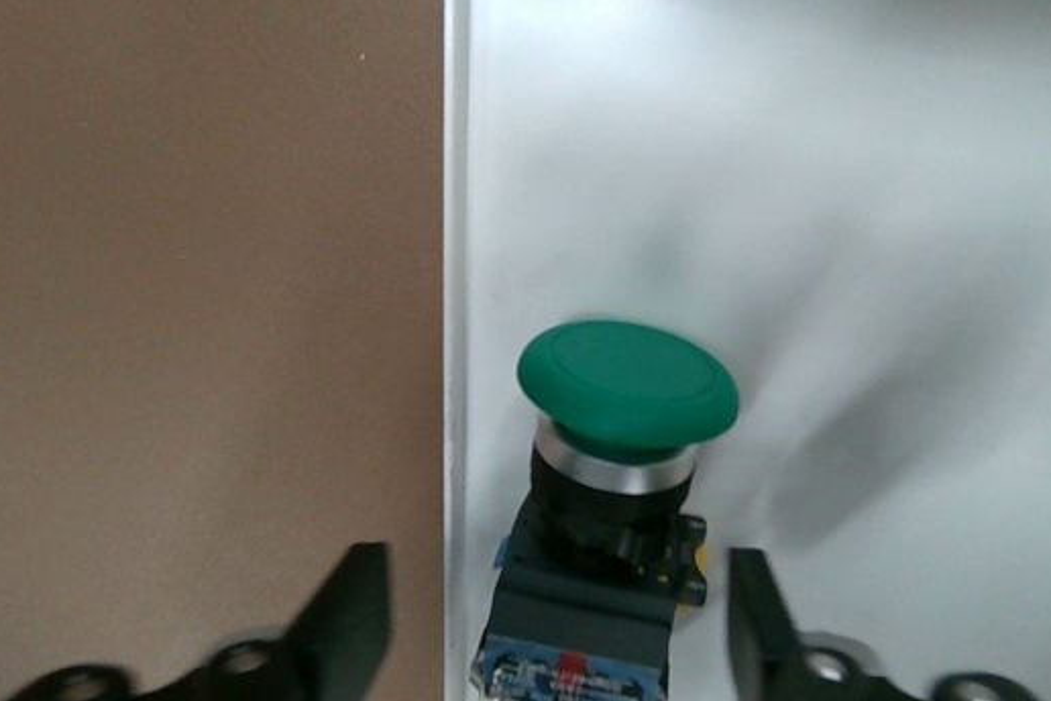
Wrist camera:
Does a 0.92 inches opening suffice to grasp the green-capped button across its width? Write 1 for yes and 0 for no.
0
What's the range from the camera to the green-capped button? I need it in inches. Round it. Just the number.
6
